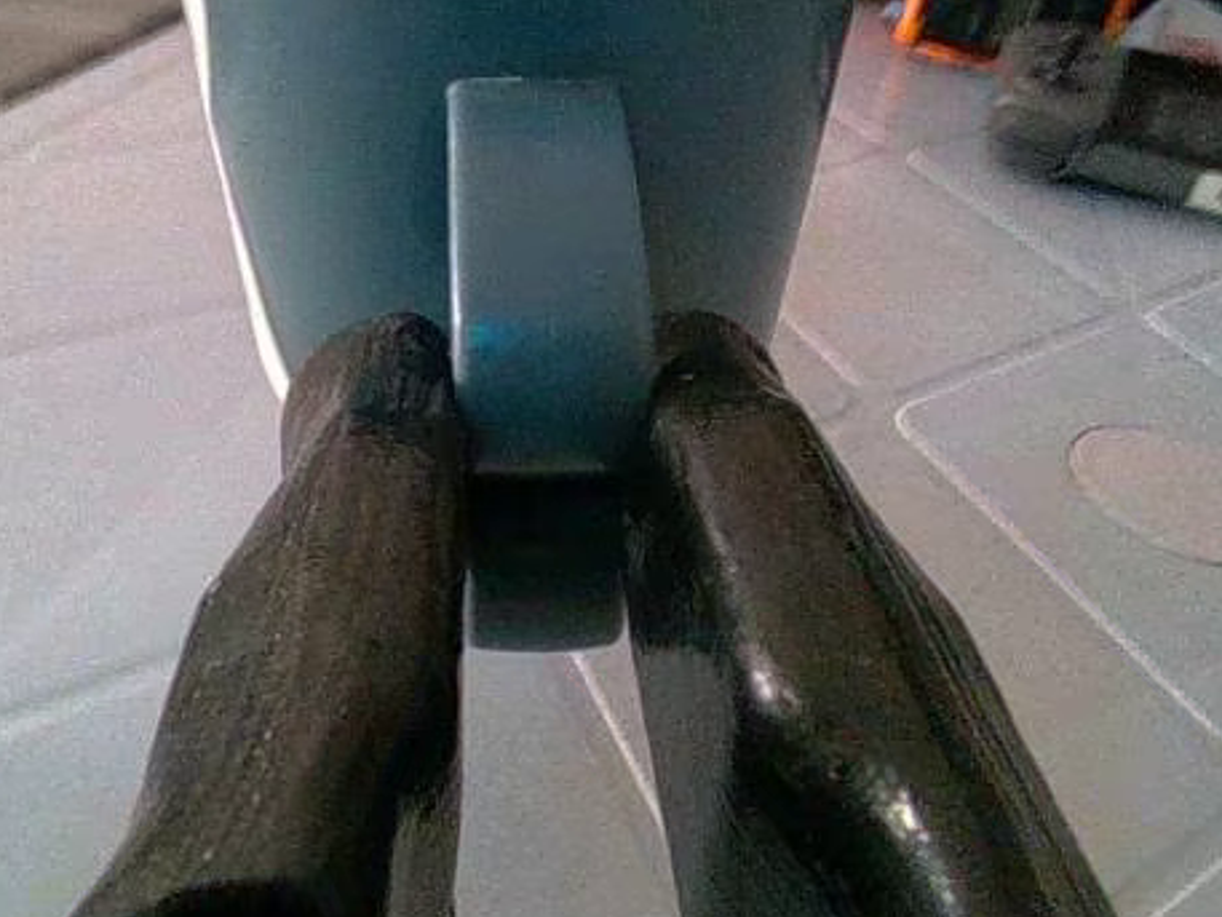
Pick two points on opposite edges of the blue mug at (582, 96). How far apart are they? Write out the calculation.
Actual size ≈ 7.1 cm
Edge pixels: (197, 71), (824, 112)
Size in the image = √((824 − 197)² + (112 − 71)²) = 628 px
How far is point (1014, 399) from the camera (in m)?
0.281
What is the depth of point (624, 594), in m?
0.092
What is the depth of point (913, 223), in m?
0.363
